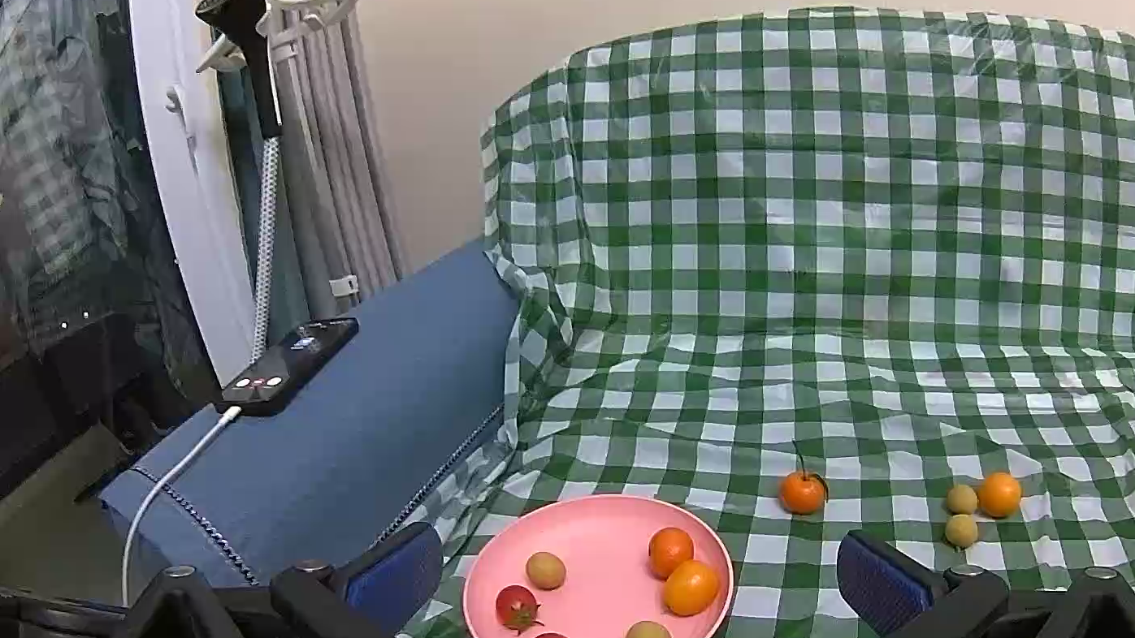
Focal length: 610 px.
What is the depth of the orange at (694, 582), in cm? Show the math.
True size ≈ 4.1 cm
Opposite edges: (673, 612), (707, 565)
Size in the image = √((707 − 673)² + (612 − 565)²) = 58 px
Depth = focal length × true size / size in the image = 610 × 4.1 / 58 = 43.1 cm
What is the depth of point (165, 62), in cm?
76.3
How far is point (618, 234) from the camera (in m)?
0.776
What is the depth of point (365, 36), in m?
0.968
